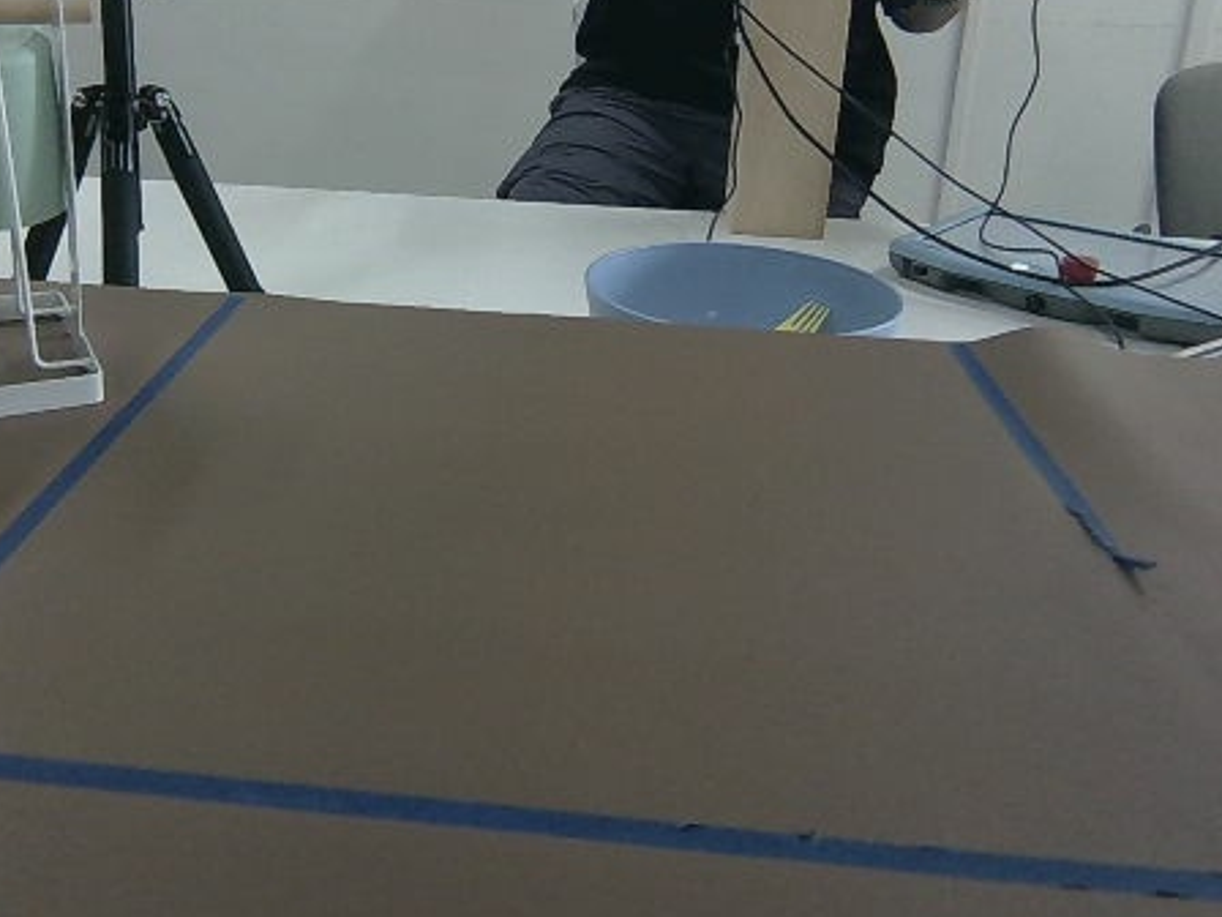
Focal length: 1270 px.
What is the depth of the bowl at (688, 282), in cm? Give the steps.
True size ≈ 19.4 cm
Opposite edges: (587, 277), (897, 295)
Apparent size = √((897 - 587)² + (295 - 277)²) = 311 px
Distance = focal length × true size / apparent size = 1270 × 19.4 / 311 = 79.2 cm
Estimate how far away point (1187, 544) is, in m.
0.48
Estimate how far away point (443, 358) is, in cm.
64.3
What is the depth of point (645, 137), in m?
1.53
